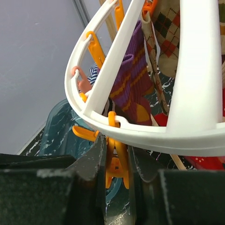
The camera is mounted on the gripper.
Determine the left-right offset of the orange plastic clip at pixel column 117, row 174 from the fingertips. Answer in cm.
left 0.1
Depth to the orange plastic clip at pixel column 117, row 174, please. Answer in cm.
12.5
